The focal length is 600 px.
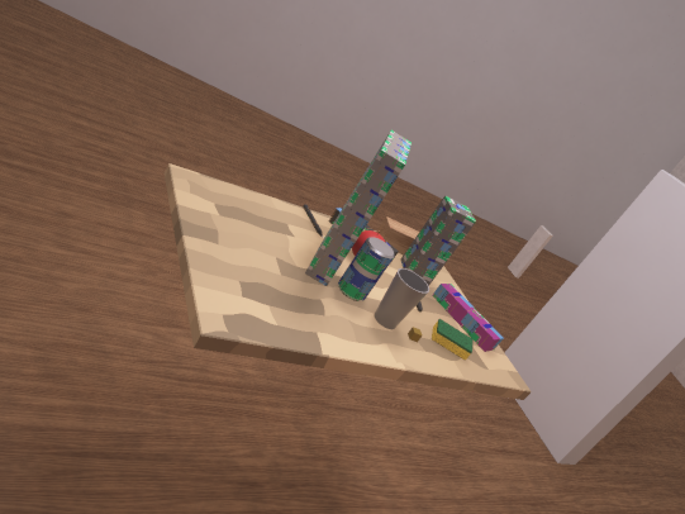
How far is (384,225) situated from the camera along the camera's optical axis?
1537mm

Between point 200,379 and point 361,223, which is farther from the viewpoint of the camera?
point 200,379

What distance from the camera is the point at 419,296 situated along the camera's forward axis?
115.8 centimetres

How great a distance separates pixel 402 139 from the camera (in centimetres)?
122.5

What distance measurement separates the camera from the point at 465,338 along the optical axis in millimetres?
1282

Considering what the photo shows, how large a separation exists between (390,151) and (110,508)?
3.522ft

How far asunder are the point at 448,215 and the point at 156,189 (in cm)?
176.3

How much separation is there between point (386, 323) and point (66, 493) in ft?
2.87

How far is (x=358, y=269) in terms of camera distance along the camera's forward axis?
119.0 centimetres

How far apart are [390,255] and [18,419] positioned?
1035 mm

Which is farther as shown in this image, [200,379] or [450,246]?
[200,379]

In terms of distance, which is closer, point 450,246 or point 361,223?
point 361,223

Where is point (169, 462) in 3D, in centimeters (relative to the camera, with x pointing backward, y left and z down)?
(-163.6, 46.3, 55.0)

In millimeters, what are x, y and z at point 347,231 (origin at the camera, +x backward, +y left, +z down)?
(-1155, -10, -50)

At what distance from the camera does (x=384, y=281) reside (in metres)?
1.36

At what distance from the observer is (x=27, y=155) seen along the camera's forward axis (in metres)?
2.44

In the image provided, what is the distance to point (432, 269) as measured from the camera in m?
1.45

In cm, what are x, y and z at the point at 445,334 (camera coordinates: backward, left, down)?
(-124.8, -21.4, 16.2)

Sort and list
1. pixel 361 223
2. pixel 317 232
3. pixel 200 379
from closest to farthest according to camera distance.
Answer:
pixel 361 223 → pixel 317 232 → pixel 200 379

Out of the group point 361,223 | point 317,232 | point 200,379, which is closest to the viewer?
point 361,223

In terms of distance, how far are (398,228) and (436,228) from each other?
0.14 meters

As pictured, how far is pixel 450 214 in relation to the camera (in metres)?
1.37

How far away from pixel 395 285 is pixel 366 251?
0.09m
